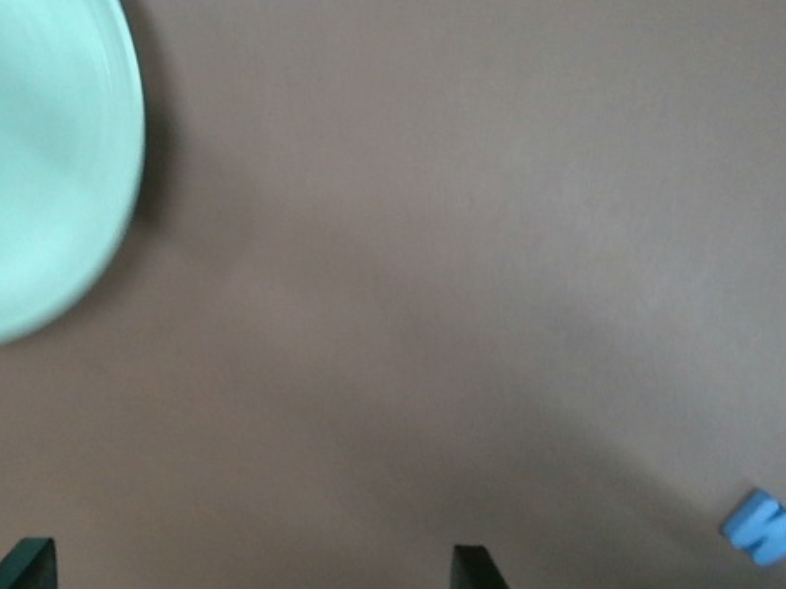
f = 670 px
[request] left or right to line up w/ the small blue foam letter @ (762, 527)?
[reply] Right, as far as I can tell.
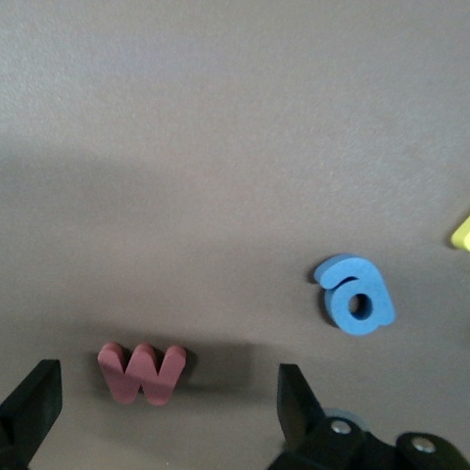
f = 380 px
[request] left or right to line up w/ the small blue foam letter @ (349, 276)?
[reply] Right, as far as I can tell.
